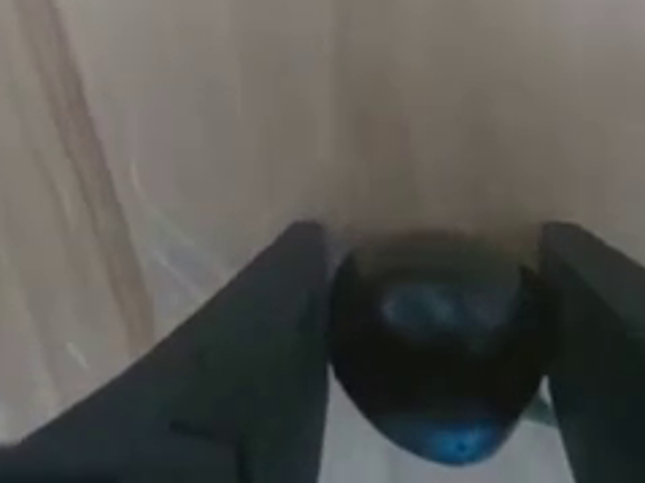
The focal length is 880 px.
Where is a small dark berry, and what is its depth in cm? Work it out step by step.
Position in the image: (435, 349)
Edge pixels: (401, 445), (470, 238)
Size in the image = sqrt((470 - 401)^2 + (445 - 238)^2) = 218 px
Actual size: about 2.4 cm
Depth = focal length * actual size / size in the image = 880 * 2.4 / 218 = 9.7 cm
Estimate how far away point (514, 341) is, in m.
0.093
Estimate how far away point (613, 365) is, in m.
0.084
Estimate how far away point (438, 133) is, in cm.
10.8
